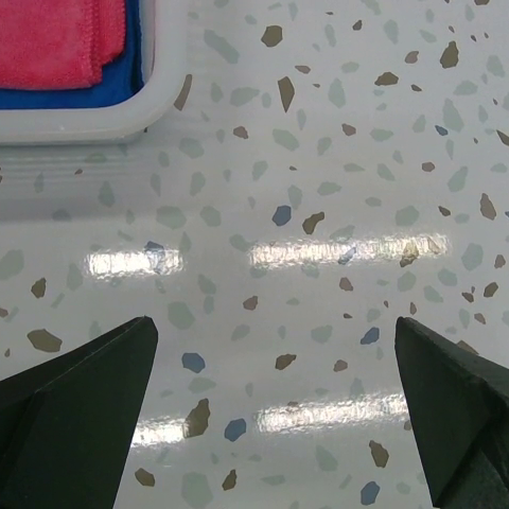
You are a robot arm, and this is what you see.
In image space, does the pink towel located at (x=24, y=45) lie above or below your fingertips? above
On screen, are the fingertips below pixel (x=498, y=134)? yes
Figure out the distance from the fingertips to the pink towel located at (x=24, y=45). approximately 232 mm
